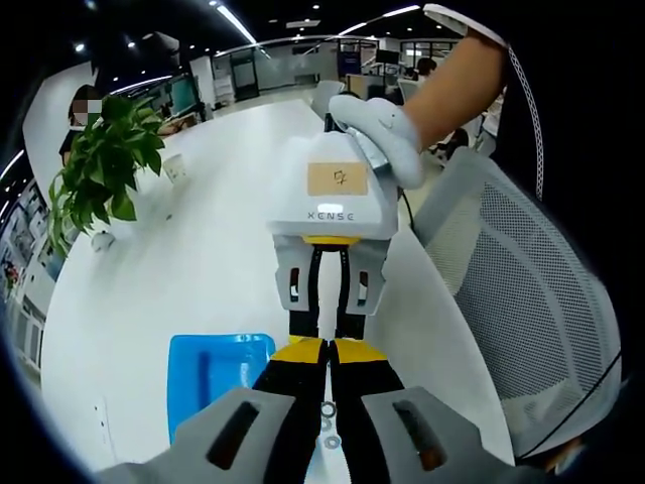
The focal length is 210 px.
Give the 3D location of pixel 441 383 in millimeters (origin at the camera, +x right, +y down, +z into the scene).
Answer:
(127, 154, 172)

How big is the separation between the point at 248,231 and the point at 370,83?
4.977 m

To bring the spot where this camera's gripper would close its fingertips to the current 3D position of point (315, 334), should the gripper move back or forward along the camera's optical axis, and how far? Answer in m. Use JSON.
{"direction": "forward", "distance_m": 0.044}

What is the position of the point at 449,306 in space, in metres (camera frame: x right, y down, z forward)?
(0.160, 0.081, 0.235)

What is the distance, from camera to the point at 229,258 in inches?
12.18

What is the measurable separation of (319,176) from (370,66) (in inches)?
220.42

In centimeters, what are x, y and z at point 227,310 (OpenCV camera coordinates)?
(-13.1, 8.7, 25.0)

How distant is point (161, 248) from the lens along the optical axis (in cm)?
33.4

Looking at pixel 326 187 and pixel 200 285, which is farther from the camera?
pixel 200 285

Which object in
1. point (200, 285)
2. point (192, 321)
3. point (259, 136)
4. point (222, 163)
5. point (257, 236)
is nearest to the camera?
point (192, 321)

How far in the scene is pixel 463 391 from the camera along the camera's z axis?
159 mm

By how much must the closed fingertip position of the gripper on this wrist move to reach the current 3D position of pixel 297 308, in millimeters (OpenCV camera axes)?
(-26, -9, 43)

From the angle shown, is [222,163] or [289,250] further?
[222,163]

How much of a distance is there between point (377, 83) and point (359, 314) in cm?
517.9

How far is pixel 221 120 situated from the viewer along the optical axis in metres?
1.059

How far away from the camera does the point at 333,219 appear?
0.089m

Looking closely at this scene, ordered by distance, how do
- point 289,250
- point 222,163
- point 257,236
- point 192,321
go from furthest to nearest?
point 222,163 > point 257,236 > point 192,321 > point 289,250

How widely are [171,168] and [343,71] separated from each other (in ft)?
19.077

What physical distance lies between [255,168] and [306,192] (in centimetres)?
47.9

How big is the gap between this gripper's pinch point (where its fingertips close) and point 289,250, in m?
0.074

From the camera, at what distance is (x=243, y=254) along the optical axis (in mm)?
314

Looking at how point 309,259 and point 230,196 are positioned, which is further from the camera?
point 230,196

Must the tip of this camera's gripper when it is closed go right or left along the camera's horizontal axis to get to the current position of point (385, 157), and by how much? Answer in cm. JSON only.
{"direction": "right", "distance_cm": 2.5}

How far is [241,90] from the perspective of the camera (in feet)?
15.155

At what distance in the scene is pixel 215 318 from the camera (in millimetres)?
242

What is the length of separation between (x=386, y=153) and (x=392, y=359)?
20.6 cm

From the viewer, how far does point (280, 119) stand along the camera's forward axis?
2.767 ft
